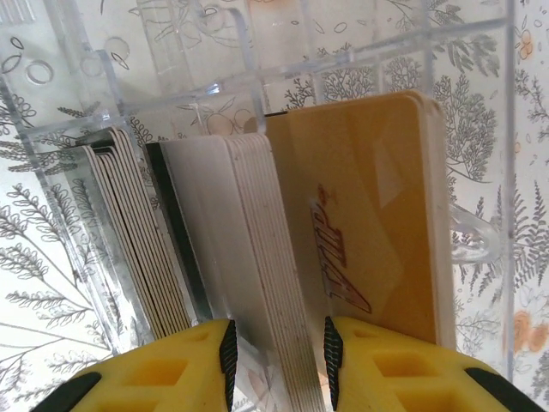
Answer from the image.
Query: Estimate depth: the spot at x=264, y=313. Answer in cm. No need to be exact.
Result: 8 centimetres.
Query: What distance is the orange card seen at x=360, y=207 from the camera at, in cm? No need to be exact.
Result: 8 centimetres.
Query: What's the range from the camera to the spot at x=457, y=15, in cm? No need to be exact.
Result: 19 centimetres.
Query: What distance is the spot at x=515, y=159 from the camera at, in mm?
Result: 238 millimetres.
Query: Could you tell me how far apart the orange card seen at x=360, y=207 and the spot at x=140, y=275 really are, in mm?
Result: 63 millimetres.
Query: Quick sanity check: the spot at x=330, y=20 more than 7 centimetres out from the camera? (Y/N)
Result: Y.
